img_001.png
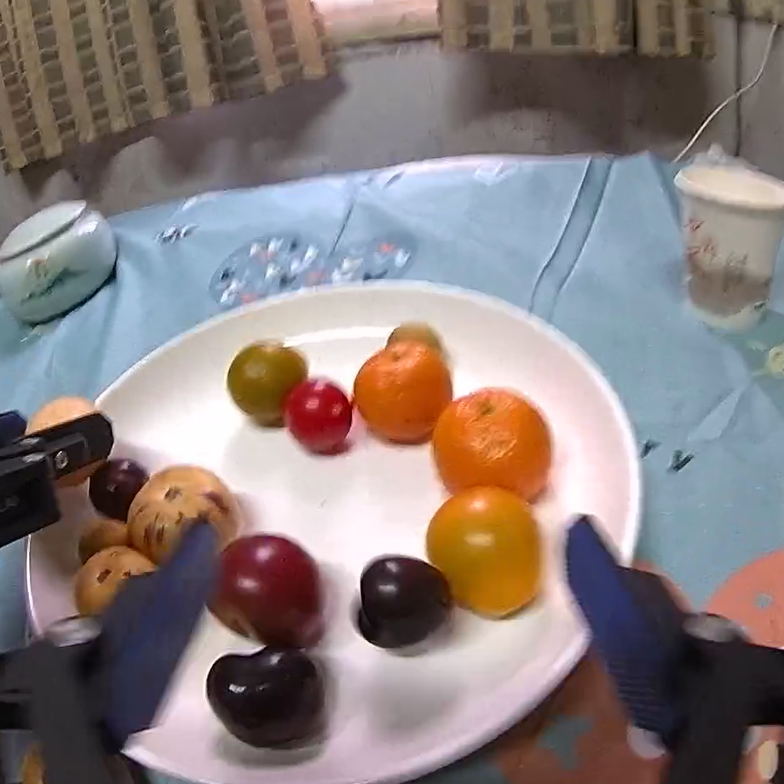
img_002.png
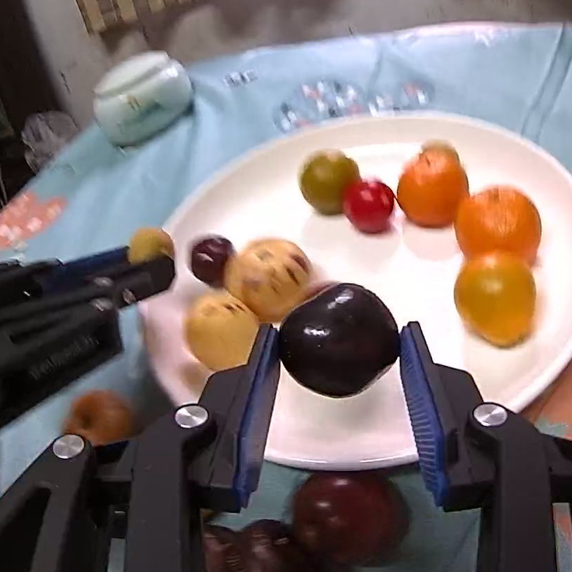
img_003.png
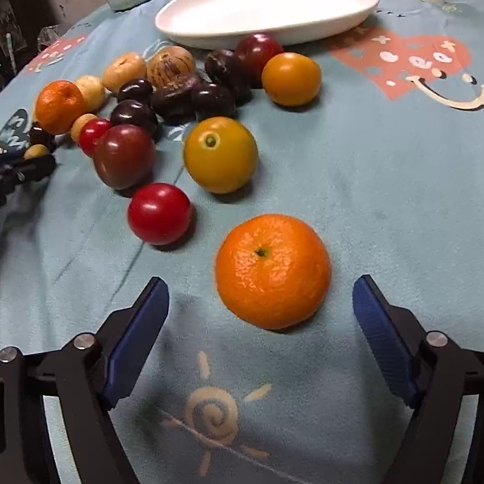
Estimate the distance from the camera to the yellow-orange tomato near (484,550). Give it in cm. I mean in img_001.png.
About 15.2 centimeters.

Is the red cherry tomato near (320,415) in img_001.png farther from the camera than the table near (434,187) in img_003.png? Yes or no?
Yes.

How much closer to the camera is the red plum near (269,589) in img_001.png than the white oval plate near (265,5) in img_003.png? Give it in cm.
17.3 centimeters.

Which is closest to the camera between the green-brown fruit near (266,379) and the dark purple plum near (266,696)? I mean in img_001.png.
The dark purple plum.

